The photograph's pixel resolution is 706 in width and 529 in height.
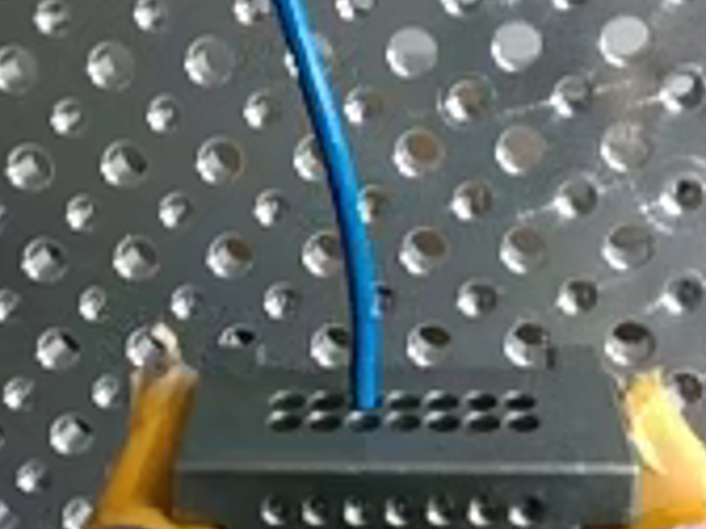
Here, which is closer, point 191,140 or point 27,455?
point 191,140

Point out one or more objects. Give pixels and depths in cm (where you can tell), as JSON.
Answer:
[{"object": "dark grey connector", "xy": [405, 472], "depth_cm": 11.0}, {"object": "blue cable", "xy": [321, 98]}]

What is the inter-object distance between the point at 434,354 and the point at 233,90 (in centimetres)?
6.8

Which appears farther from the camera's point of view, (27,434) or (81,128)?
(27,434)

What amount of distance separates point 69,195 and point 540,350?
102 mm

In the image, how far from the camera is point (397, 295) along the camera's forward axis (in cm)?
25.7

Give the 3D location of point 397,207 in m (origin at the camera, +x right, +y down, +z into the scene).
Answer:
(0.009, -0.011, 0.251)

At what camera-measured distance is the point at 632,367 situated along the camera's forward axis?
0.253 m

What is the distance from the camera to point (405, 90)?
24.3 centimetres

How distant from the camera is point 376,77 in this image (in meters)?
0.243

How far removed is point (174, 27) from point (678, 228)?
0.346 feet

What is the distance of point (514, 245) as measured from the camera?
0.251 metres

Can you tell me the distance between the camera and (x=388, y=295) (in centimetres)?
25.9

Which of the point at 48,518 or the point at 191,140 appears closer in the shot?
the point at 191,140

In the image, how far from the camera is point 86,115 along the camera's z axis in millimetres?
255

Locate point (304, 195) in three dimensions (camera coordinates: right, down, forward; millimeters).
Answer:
(-10, -14, 253)

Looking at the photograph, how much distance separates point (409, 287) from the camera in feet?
0.838

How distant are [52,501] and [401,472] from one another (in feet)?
0.634
